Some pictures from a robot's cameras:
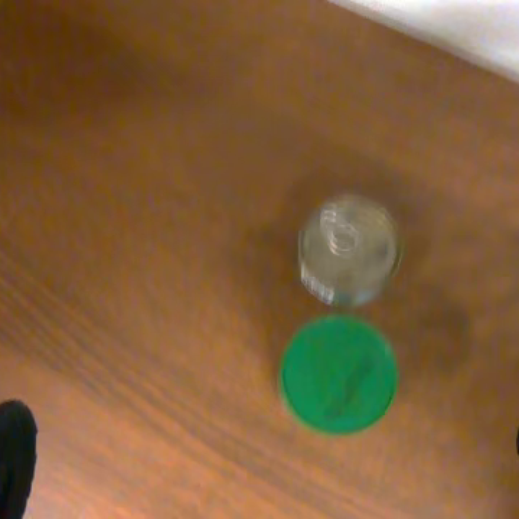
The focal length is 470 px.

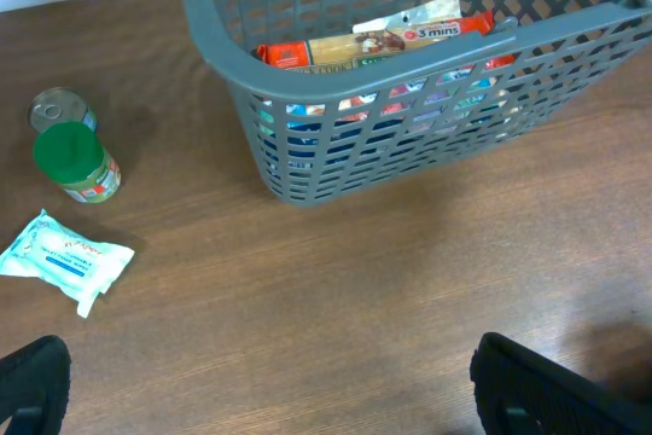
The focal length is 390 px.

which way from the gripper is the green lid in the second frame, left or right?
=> Left.
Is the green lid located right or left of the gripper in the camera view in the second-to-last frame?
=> Right.
